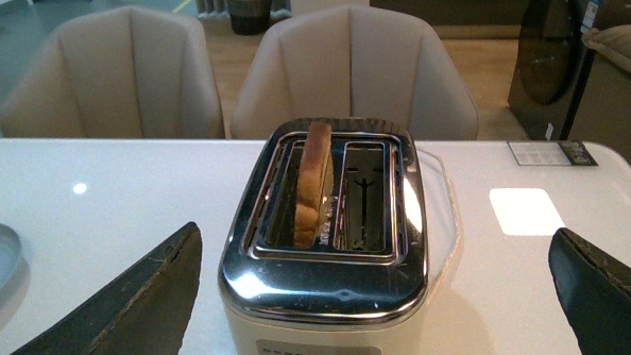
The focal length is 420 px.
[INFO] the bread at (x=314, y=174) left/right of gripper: left
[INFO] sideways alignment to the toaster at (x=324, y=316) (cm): 1.8 left
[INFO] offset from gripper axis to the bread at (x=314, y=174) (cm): 2.9 left, 12.1 down
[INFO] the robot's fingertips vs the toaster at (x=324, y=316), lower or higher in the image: higher
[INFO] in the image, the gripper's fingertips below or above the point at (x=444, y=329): above
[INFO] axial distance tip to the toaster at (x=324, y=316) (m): 0.101
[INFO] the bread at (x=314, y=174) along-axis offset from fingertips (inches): 8.1
